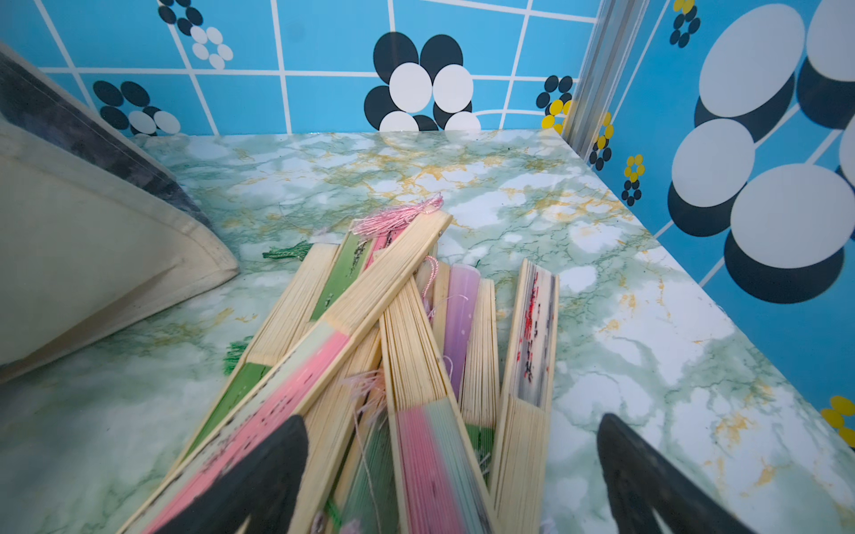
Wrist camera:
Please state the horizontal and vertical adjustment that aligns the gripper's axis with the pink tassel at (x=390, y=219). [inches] 1.8 left, 0.2 up
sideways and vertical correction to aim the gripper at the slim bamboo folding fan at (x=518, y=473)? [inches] 1.5 right, 2.7 down
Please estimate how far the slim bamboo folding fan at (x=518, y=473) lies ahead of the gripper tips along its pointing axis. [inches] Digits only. 1.1
